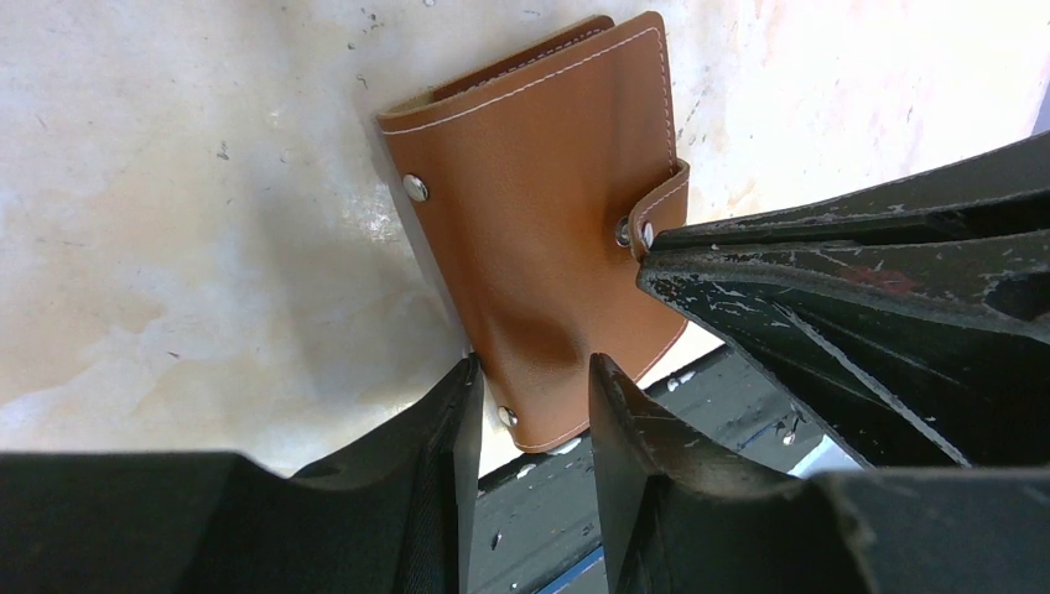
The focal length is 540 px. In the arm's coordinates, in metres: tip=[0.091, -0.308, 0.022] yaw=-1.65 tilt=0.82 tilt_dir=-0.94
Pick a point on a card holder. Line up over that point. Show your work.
Card holder: at (541, 167)
Going straight down, the gripper lands at: (533, 366)
Gap right in the image ~ -0.001 m
Gap up in the image ~ 0.055 m
Image right, in the arm's axes = (cos(yaw), sin(yaw)) = (cos(-1.65), sin(-1.65)) = (-0.079, -0.997)
Image up, in the arm's axes = (-sin(yaw), cos(yaw)) = (0.997, -0.079)
Move = gap right * image right + gap up * image up = -0.001 * (-0.079, -0.997) + 0.055 * (0.997, -0.079) = (0.055, -0.003) m
Target = tip + move = (0.091, -0.308) + (0.055, -0.003) = (0.146, -0.311) m
Length of the move = sqrt(0.055**2 + (-0.003)**2) = 0.055 m
Already lined up (within 0.02 m)? 0.055 >= 0.02, so no
